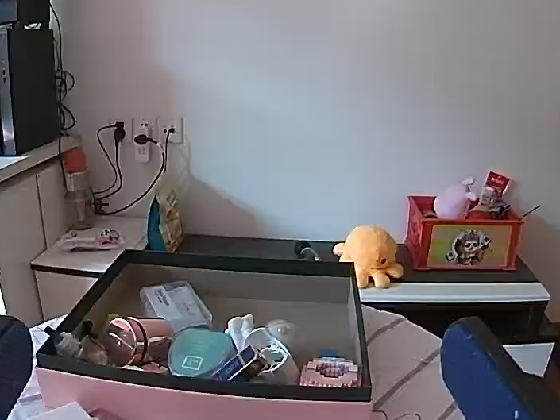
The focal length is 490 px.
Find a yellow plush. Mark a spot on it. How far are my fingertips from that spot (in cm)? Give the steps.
Where the fingertips would meet: pixel (236, 318), depth ≈ 12.9 cm
Yellow plush: pixel (368, 247), depth ≈ 127.0 cm
Forward = object depth - fingertip depth = 127.0 - 12.9 = 114.1 cm
Right of the fingertips ≈ 36.0 cm
Down from the fingertips ≈ 13.3 cm
Distance = sqrt(forward^2 + right^2 + down^2) = sqrt(114.1^2 + 36.0^2 + 13.3^2) = 120.4 cm
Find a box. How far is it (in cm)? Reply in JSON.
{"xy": [314, 297], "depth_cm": 57.1}
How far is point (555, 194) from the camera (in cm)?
141.7
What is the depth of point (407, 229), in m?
1.53
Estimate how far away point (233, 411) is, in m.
0.36
